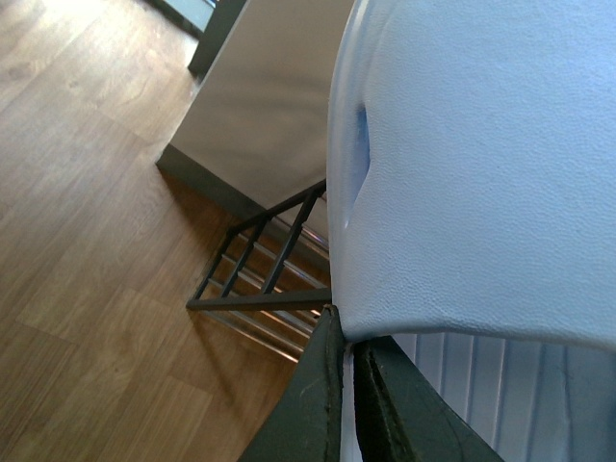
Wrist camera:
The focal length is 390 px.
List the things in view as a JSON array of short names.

["large pale blue and white object", "dark gripper fingers", "dark rack with bars", "beige panel with dark edge", "wooden floor"]

What depth would a depth sensor at the camera report for the wooden floor at (88, 242) in cm? Answer in JSON.

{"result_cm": 65.5}

Compared with the spot at pixel (81, 367), is the spot at pixel (242, 219) closer to the camera? Answer in JSON.

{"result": false}

What distance separates the spot at pixel (405, 102) from the camera in cm? Answer in JSON.

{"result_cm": 7.8}

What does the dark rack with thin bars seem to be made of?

It seems to be made of metal.

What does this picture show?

A dark gripper is seen close up beside a large pale blue and white object, with a dark metal rack and a beige panel on a wooden floor behind it.

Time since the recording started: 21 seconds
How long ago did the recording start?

21 seconds ago

Between the spot at pixel (405, 102) and the wooden floor at (88, 242), how far is it in cm? Answer in JSON.

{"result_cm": 70.2}

